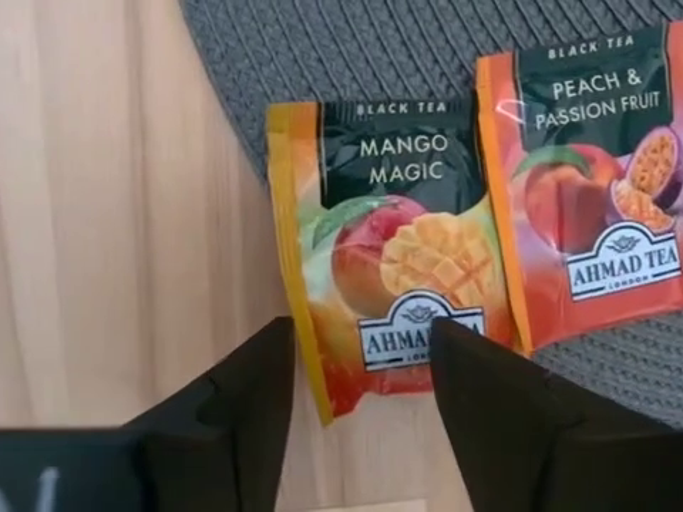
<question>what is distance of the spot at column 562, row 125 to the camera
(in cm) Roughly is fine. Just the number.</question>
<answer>12</answer>
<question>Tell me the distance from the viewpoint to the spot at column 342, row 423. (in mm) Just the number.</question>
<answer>122</answer>
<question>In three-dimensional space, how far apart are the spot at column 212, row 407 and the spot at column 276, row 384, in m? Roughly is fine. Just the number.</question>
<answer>0.02</answer>
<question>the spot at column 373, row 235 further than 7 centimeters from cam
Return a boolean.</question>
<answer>true</answer>
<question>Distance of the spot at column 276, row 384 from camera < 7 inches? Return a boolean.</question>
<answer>true</answer>
